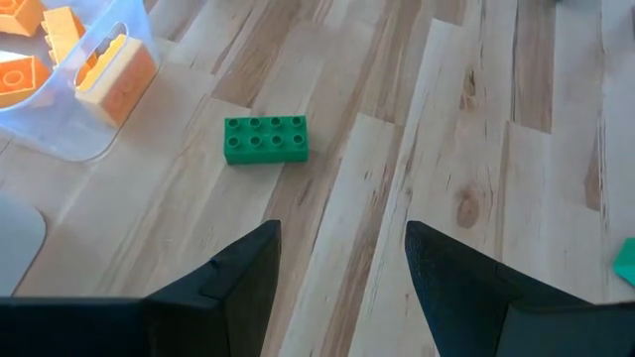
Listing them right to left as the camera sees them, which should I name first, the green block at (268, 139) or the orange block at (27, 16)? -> the green block
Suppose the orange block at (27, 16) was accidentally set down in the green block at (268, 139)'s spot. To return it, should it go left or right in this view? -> left
